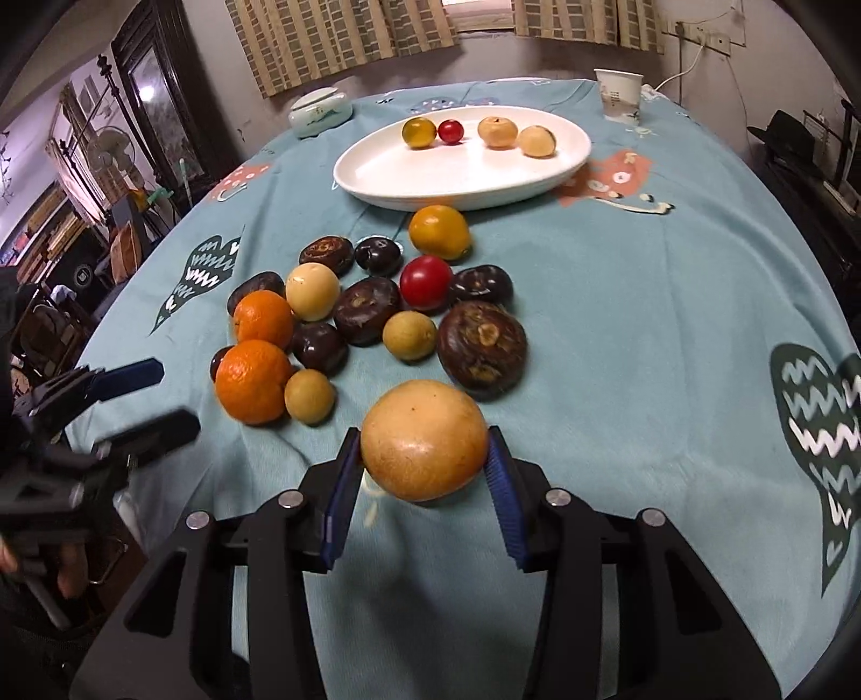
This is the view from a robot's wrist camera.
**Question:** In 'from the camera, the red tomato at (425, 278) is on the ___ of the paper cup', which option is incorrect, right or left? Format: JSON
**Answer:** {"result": "right"}

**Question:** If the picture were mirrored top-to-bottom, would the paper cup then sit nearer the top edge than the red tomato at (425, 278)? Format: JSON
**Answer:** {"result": "no"}

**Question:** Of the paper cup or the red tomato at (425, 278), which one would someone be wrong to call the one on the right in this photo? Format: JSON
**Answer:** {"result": "the red tomato"}

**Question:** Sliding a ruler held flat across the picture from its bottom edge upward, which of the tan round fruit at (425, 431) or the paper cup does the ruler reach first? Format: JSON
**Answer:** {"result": "the tan round fruit"}

